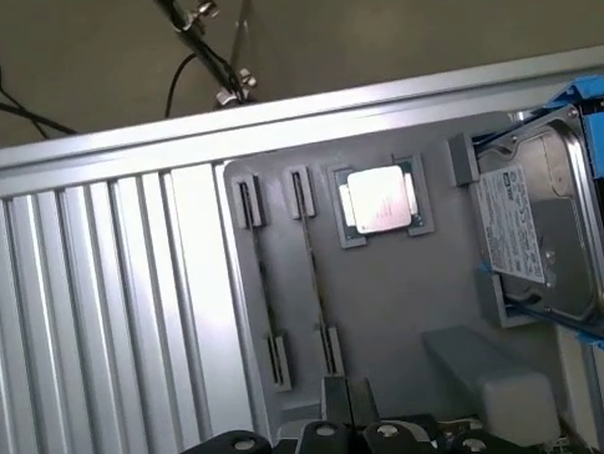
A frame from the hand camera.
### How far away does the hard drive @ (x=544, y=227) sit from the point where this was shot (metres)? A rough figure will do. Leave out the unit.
0.23

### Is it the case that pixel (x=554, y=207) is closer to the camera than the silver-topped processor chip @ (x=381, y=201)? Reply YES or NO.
YES

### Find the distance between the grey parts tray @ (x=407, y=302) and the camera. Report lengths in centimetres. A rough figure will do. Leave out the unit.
34

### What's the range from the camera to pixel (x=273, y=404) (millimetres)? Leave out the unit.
340

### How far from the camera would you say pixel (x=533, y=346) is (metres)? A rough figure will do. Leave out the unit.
0.34

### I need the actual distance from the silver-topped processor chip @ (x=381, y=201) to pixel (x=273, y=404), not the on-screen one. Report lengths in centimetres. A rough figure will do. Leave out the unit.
16

